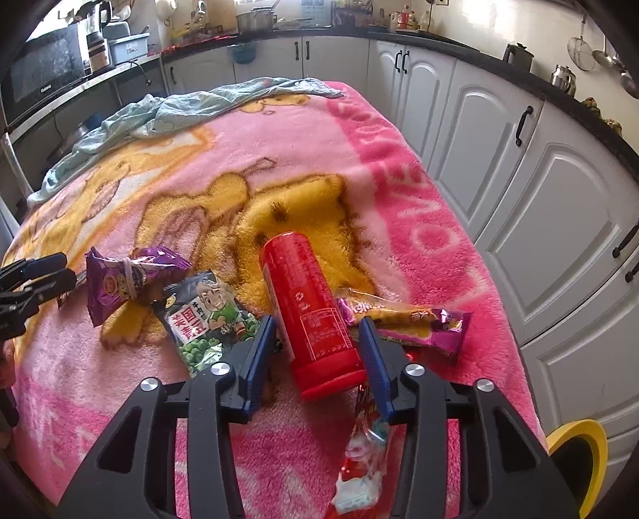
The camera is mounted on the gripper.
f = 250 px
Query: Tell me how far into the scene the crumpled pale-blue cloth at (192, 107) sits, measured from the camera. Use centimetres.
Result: The camera is 36.8 cm from the crumpled pale-blue cloth at (192, 107).
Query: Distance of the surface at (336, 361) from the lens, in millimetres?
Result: About 98 mm.
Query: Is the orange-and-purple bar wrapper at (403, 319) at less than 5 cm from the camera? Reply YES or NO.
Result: NO.
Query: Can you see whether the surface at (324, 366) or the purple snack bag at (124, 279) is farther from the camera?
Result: The more distant is the purple snack bag at (124, 279).
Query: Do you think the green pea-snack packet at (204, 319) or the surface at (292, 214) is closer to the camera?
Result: The green pea-snack packet at (204, 319) is in front.
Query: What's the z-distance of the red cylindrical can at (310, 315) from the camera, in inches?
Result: The camera is 4.4 in from the red cylindrical can at (310, 315).
